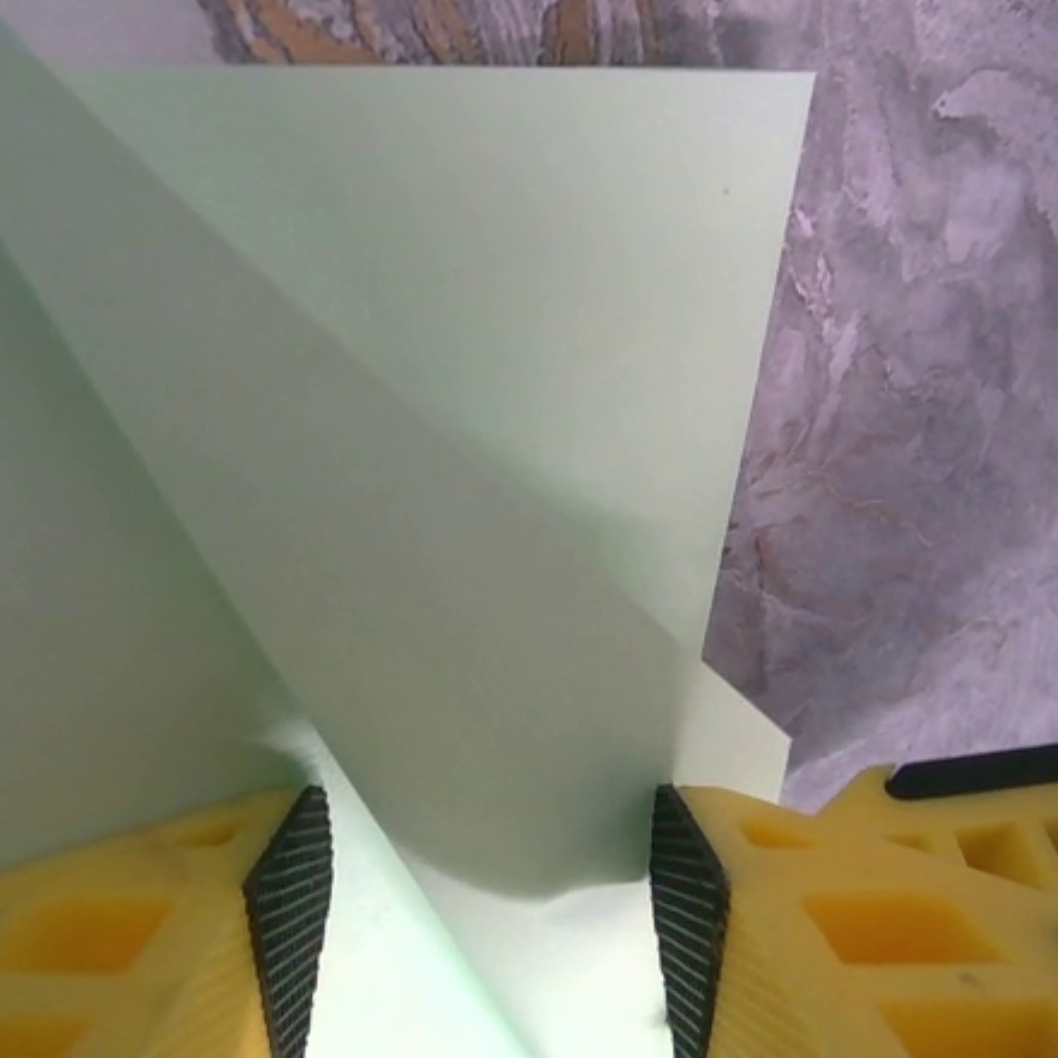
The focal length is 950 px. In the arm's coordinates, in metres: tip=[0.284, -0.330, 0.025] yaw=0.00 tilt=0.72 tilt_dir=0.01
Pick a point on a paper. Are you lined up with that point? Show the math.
Paper: pixel (417, 364)
Spot straight below the gripper: (469, 822)
Offset right in the image ≈ 0.001 m
Offset up in the image ≈ 0.046 m
Image right, in the arm's axes = (cos(yaw), sin(yaw)) = (cos(0.00), sin(0.00)) = (1.000, 0.000)
Image up, in the arm's axes = (-sin(yaw), cos(yaw)) = (0.000, 1.000)
Move = offset right × image right + offset up × image up = 0.001 × (1.000, 0.000) + 0.046 × (0.000, 1.000) = (0.001, 0.046) m
New position = tip + move = (0.284, -0.330) + (0.001, 0.046) = (0.285, -0.284) m
Length of the move = √(0.001² + 0.046²) = 0.046 m
Lined up (within 0.02 m)? 0.046 ≥ 0.02, so no
